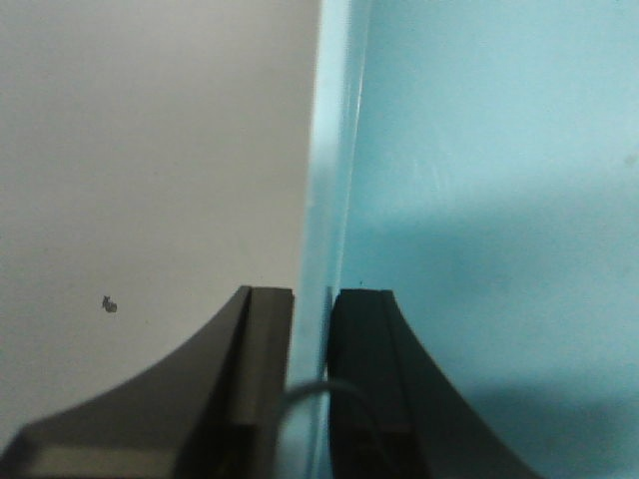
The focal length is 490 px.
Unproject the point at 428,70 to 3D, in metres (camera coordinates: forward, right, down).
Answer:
(0.173, 0.042, -0.051)

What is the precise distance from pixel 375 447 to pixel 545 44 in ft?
0.495

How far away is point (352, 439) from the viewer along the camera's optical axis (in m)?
0.071

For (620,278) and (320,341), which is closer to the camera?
(320,341)

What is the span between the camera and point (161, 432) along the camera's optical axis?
0.060 meters

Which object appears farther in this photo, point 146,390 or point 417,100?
point 417,100

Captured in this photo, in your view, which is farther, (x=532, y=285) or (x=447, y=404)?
(x=532, y=285)

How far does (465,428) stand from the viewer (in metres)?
0.070

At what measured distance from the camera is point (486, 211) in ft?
0.574

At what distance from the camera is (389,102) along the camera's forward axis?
0.177 m

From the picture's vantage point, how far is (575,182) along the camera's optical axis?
168mm

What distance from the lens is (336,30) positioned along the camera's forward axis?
15.0 cm

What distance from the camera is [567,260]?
17.3 cm

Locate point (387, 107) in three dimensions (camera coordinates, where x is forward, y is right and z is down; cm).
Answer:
(17.7, 2.9, -3.9)

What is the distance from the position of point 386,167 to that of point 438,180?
1.9cm

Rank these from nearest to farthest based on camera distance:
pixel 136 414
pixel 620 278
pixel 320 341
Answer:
pixel 136 414 < pixel 320 341 < pixel 620 278

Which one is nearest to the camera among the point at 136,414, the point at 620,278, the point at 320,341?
the point at 136,414

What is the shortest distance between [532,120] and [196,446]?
153 millimetres

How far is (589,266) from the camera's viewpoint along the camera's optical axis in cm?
17.2

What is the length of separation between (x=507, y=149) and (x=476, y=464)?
0.132 m

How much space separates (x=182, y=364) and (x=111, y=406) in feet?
0.051

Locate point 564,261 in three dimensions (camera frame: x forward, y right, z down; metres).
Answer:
(0.173, 0.090, 0.016)
